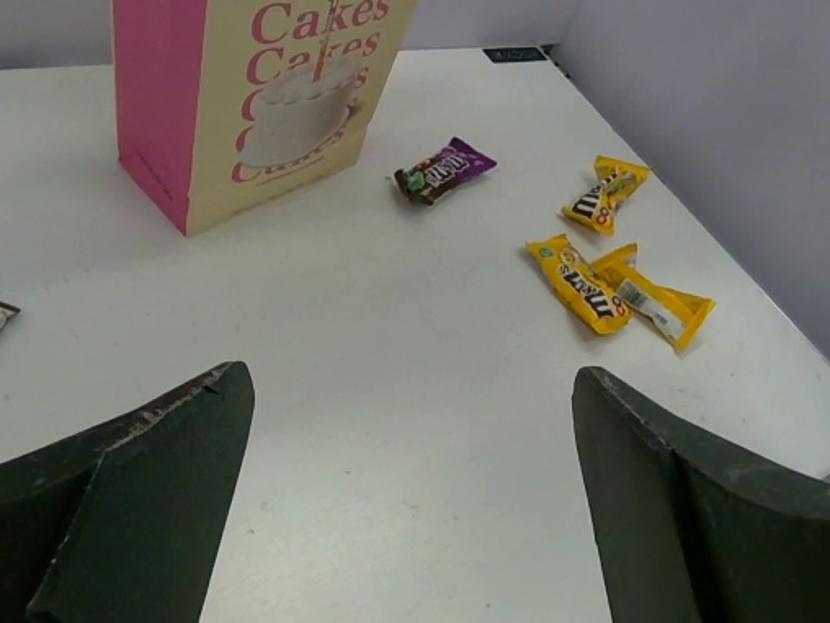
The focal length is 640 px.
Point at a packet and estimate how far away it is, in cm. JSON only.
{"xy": [595, 301], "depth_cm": 64.2}
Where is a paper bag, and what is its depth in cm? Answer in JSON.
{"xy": [260, 18], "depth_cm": 42.4}
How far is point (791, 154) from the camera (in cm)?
77.4
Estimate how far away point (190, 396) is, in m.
0.116
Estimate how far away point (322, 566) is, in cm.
43.9
